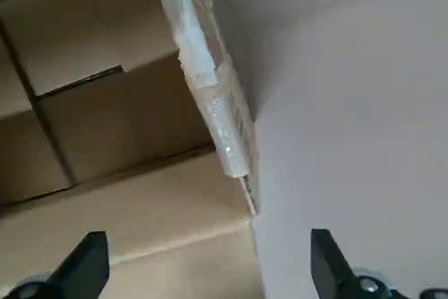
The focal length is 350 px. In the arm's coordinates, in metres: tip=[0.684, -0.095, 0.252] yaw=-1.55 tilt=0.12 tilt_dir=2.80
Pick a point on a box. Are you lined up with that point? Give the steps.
Box: at (99, 117)
Where the gripper would land: (233, 112)
Offset right in the image ≈ -0.154 m
Offset up in the image ≈ -0.004 m
Image right, in the arm's axes = (cos(yaw), sin(yaw)) = (cos(-1.55), sin(-1.55)) = (0.021, -1.000)
Image up, in the arm's axes = (-sin(yaw), cos(yaw)) = (1.000, 0.021)
Move = offset right × image right + offset up × image up = -0.154 × (0.021, -1.000) + (-0.004) × (1.000, 0.021) = (-0.007, 0.154) m
New position = tip + move = (0.684, -0.095) + (-0.007, 0.154) = (0.677, 0.059) m
Distance to move = √((-0.007)² + 0.154²) = 0.154 m
Lined up (within 0.02 m)? 0.154 ≥ 0.02, so no
